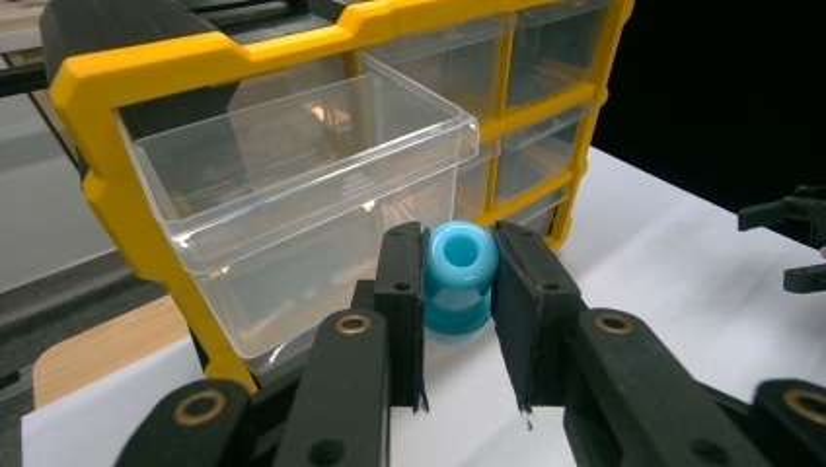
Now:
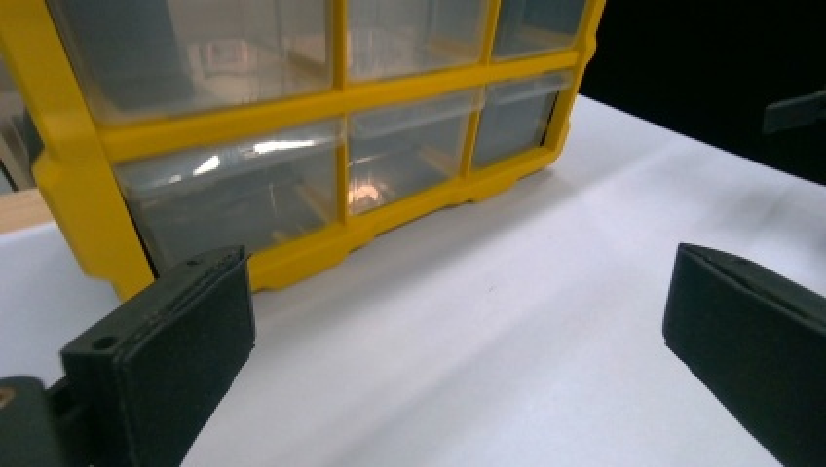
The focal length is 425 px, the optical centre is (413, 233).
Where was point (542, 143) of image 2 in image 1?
[549, 232]
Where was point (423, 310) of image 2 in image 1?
[449, 406]
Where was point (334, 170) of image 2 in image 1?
hidden
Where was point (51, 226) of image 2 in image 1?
[186, 341]
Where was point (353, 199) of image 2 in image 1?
hidden
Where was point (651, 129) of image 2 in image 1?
[660, 188]
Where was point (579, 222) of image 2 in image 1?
hidden
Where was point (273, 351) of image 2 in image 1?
hidden
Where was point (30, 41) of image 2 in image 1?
[211, 326]
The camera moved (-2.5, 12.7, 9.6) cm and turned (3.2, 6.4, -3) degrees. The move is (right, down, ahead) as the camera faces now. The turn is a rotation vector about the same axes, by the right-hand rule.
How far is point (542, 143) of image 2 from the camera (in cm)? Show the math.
Match in image 1: (549, 232)
Lens distortion: small
With the camera's turn undone = (549, 232) rotated by (-3.2, -6.4, 3) degrees = (498, 261)
Disparity in y = 261 − 143 = 118 px
Pixels from centre = 261 − 233 = 28 px
Depth = (focal length × move down − pixels from centre × move ahead) ÷ disparity = (425 × 12.7 − 28 × 9.6) ÷ 118 = (5397.5 − 268.8) ÷ 118 = 5128.7 ÷ 118 = 43.5 cm
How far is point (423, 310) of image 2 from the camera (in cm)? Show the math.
Match in image 1: (449, 406)
Lens distortion: small
With the camera's turn undone = (449, 406) rotated by (-3.2, -6.4, 3) degrees = (392, 434)
Disparity in y = 434 − 310 = 124 px
Pixels from centre = 434 − 233 = 201 px
Depth = (focal length × move down − pixels from centre × move ahead) ÷ disparity = (425 × 12.7 − 201 × 9.6) ÷ 124 = (5397.5 − 1929.6) ÷ 124 = 3467.9 ÷ 124 = 28.0 cm
